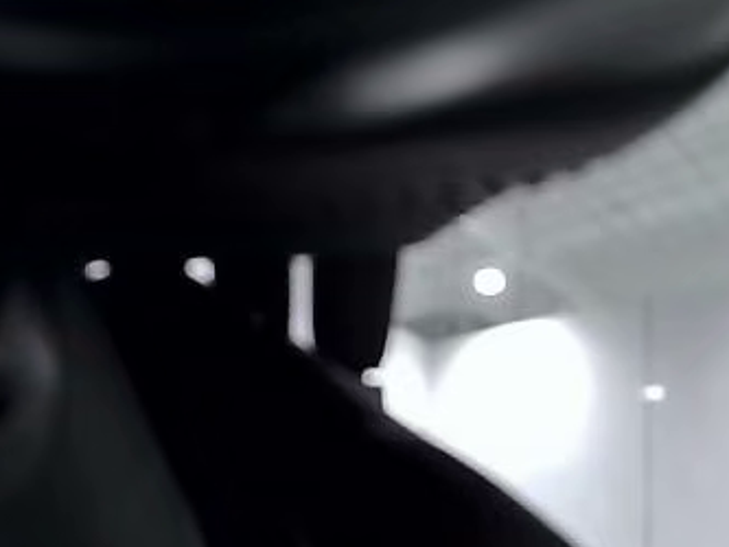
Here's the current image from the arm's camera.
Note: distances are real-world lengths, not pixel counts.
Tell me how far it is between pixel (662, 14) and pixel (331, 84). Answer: Approximately 1 inch.
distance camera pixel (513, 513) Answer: Approximately 3 inches.
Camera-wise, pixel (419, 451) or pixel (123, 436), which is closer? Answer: Pixel (123, 436).
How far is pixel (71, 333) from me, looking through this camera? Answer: Approximately 2 inches.
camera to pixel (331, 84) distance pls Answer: Approximately 2 inches.
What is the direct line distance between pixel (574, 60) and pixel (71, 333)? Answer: Approximately 2 inches.
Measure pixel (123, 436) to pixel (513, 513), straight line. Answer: Approximately 2 inches.
